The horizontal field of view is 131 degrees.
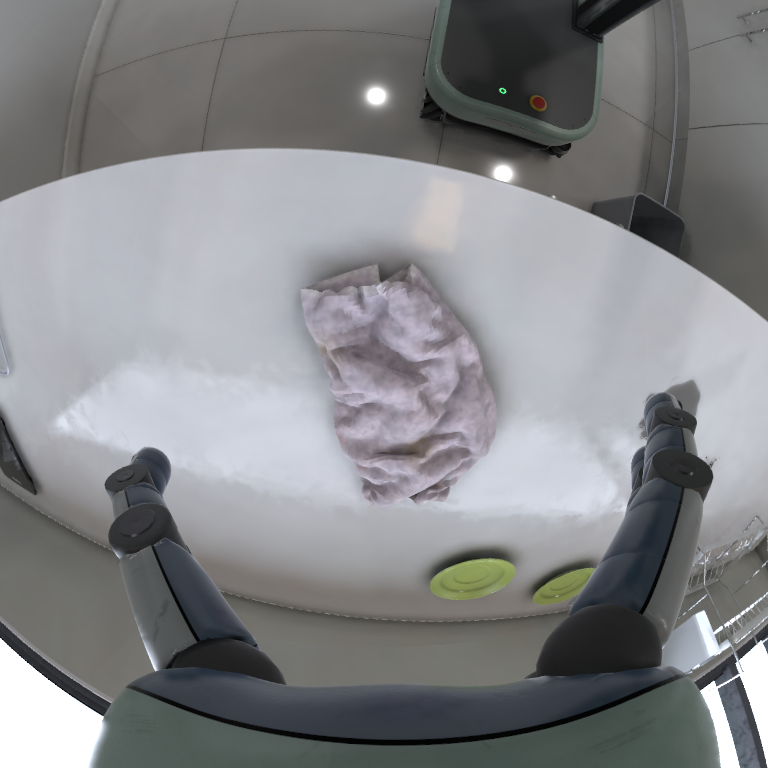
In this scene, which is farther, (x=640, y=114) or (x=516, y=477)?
(x=640, y=114)

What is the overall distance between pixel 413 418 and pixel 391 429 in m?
0.022

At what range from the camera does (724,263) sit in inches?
22.46

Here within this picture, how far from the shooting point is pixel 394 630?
508 millimetres

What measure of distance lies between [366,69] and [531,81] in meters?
0.517

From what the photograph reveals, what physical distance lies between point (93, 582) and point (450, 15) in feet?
5.028

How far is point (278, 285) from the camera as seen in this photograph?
0.248 metres

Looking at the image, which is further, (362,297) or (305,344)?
(305,344)

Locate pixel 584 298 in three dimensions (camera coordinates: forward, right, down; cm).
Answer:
(24.6, 17.2, -7.3)

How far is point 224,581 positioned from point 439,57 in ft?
4.032

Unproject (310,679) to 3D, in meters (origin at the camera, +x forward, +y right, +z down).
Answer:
(0.397, -0.123, 0.495)

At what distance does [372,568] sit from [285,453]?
0.769 ft

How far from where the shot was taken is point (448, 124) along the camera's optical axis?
783mm

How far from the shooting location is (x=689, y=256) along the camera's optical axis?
71.6 centimetres

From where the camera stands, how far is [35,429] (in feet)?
1.119

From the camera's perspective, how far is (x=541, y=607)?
1.735 feet

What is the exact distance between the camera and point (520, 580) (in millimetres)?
460

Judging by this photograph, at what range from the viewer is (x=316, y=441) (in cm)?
32.0

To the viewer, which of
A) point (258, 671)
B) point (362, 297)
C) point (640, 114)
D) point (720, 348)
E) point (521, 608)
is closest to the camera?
point (258, 671)

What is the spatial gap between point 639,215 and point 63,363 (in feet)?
4.993

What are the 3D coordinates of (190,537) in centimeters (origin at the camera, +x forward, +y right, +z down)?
(42.2, -30.0, 23.8)

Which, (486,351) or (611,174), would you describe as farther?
(611,174)

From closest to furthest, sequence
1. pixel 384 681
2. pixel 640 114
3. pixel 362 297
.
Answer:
pixel 362 297
pixel 384 681
pixel 640 114
